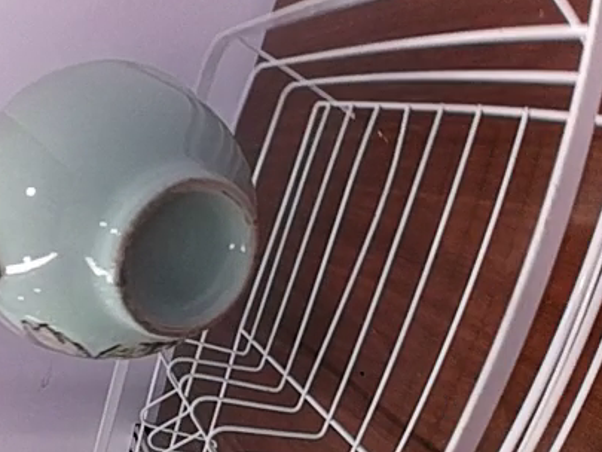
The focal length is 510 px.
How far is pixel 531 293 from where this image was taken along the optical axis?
106 mm

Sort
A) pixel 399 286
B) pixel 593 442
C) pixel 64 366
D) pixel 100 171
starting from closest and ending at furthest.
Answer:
pixel 100 171, pixel 593 442, pixel 399 286, pixel 64 366

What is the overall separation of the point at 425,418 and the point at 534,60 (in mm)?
204

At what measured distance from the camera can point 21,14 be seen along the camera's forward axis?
49.3cm

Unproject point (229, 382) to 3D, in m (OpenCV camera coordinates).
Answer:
(-0.062, 0.139, 0.429)

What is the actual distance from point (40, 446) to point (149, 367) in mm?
189

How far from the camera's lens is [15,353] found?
531mm

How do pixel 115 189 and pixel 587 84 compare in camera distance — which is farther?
pixel 115 189

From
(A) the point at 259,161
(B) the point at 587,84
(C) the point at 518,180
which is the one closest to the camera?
(B) the point at 587,84

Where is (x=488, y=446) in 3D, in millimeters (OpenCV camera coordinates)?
(92, 104, 215)

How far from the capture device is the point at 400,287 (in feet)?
0.980

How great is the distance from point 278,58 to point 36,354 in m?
0.454

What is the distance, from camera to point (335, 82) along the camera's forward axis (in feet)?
1.333

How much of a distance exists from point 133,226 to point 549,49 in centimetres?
23.4

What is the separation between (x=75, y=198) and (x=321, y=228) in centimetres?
26.5

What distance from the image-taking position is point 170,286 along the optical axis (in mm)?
146

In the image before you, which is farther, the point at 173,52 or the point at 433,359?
the point at 173,52

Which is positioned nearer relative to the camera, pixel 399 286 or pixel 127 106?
pixel 127 106

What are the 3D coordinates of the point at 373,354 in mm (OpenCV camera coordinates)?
(45, 79, 302)

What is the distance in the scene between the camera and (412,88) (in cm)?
33.4

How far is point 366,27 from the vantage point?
1.312 feet

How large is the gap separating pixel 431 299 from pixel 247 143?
1.076 feet

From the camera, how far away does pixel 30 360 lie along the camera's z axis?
1.778 ft
